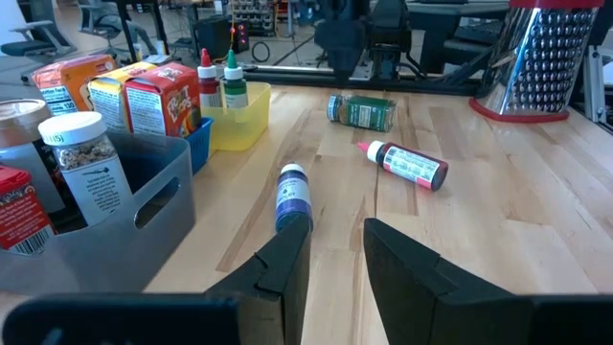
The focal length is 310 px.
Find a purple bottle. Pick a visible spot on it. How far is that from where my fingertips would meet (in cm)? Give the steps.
Where the fingertips would meet: at (338, 230), depth: about 11.0 cm
Purple bottle: at (292, 197), depth: about 29.3 cm
Ahead = object depth - fingertip depth = 29.3 - 11.0 = 18.3 cm
Right of the fingertips: about -2.6 cm
Down from the fingertips: about 0.2 cm
Total distance = sqrt(ahead^2 + right^2 + down^2) = sqrt(18.3^2 + (-2.6)^2 + 0.2^2) = 18.5 cm
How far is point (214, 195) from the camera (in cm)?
38.5
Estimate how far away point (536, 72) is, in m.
0.56
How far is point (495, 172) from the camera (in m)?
0.43
